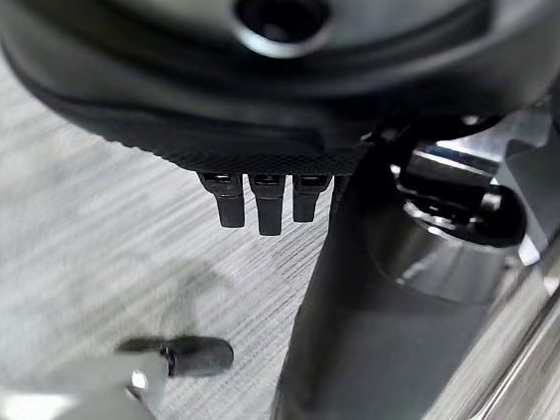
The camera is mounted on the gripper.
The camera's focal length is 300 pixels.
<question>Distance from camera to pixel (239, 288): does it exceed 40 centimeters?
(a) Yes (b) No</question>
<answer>a</answer>
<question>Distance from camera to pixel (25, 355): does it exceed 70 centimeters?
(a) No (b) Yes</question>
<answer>a</answer>
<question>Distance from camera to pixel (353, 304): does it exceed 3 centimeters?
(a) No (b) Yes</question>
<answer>b</answer>
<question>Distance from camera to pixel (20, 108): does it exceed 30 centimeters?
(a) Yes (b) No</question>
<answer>a</answer>
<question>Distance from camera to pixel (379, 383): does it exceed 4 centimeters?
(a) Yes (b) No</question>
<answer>a</answer>
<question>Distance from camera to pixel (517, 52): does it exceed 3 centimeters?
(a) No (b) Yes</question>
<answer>b</answer>
